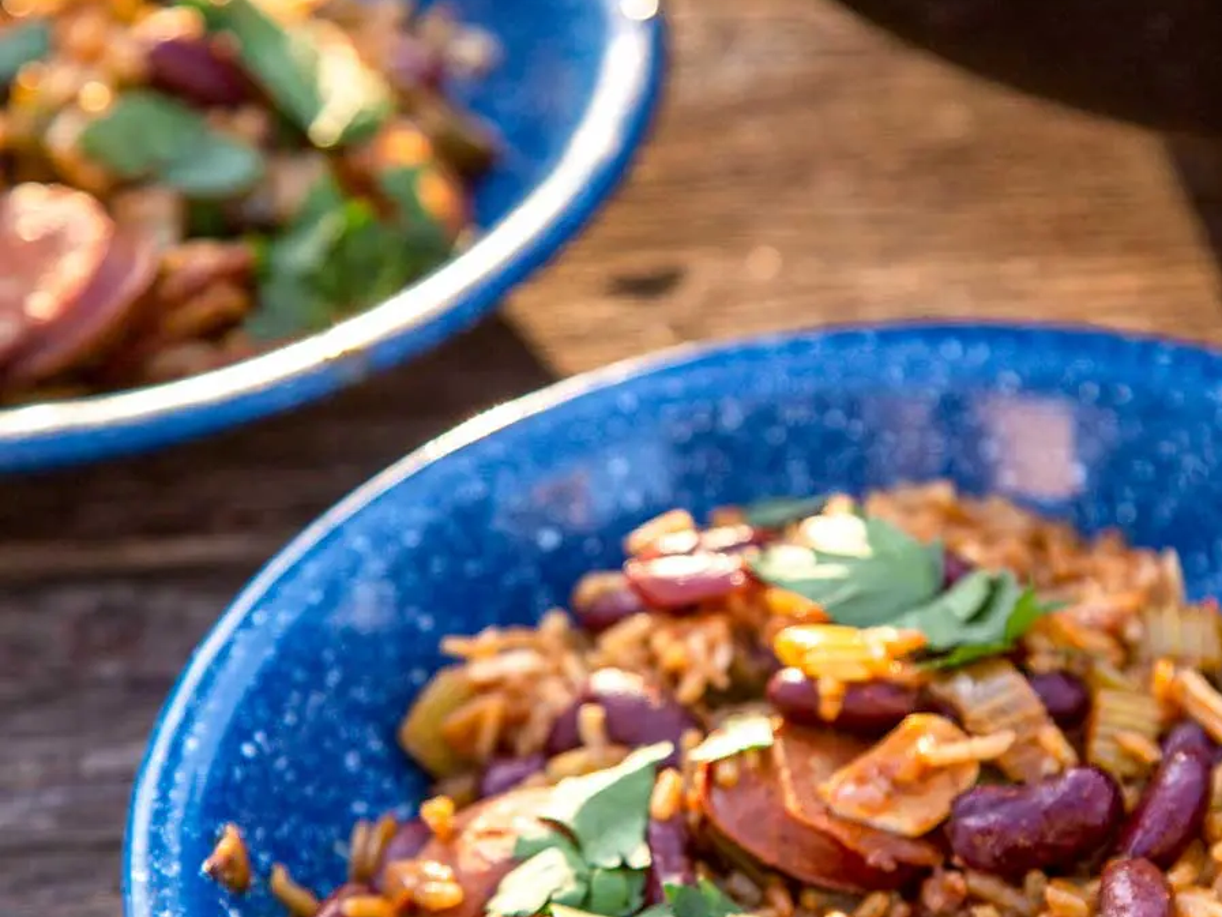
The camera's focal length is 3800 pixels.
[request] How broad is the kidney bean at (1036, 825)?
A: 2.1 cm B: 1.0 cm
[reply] B
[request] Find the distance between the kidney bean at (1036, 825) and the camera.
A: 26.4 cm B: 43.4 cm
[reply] B
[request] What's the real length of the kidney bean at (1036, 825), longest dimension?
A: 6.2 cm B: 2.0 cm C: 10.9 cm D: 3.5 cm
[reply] B
